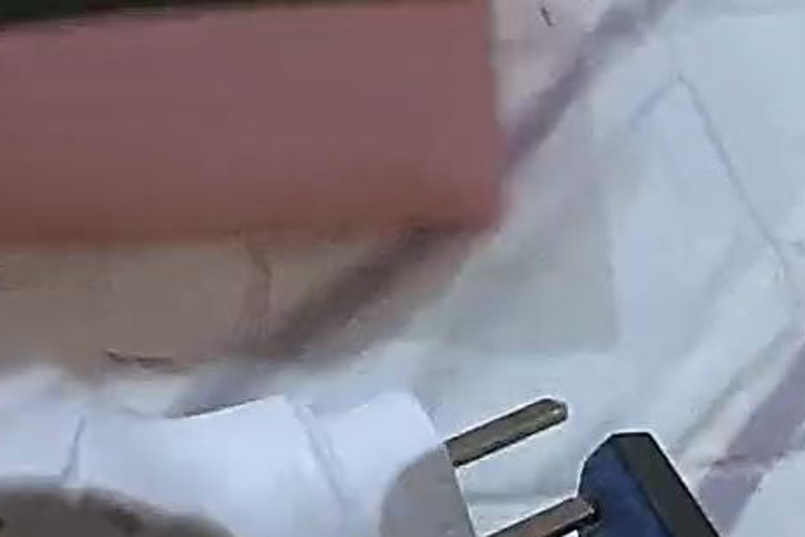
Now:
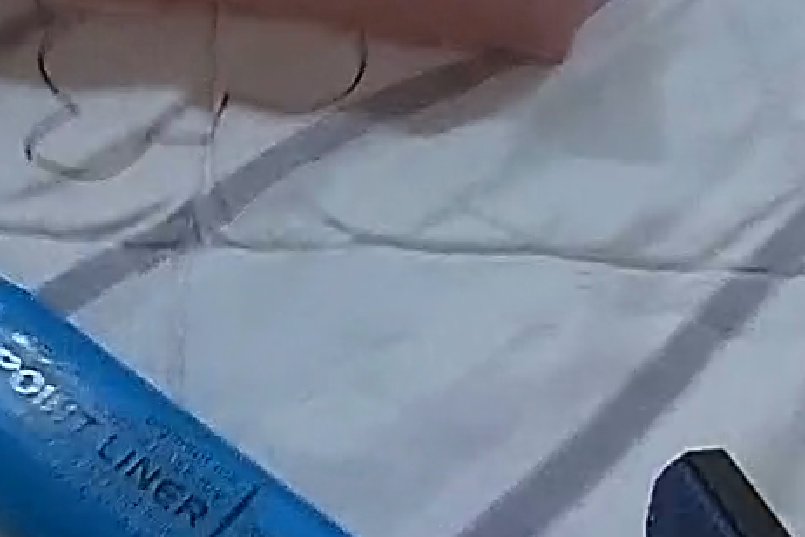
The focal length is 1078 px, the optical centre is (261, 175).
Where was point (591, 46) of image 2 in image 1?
[530, 196]
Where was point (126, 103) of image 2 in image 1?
[8, 389]
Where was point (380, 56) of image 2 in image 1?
[281, 268]
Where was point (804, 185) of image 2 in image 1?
[799, 326]
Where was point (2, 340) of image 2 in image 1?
out of view
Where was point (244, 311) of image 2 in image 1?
out of view
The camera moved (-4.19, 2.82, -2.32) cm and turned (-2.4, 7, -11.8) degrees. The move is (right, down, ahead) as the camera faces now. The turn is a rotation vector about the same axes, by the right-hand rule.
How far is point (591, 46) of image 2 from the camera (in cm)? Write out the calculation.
Same point in image 1: (530, 196)
Lens distortion: too large to triangulate
Depth by eye: about 20.1 cm
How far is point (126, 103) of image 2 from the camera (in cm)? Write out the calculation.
Same point in image 1: (8, 389)
Lens distortion: small
Corrected for the turn = (8, 389) rotated by (2.4, -7, 11.8) degrees = (-168, 278)
Disparity in x = -168 - 126 = -294 px
Pixels from centre = -168 - 261 = -429 px
Depth = (focal length * move right - pixels from centre * move ahead) / disparity = (1078 * (-4.19) - (-429) * (-2.32)) / (-294) = (-4516.82 - 995.28) / (-294) = -5512.1 / (-294) = 18.7 cm
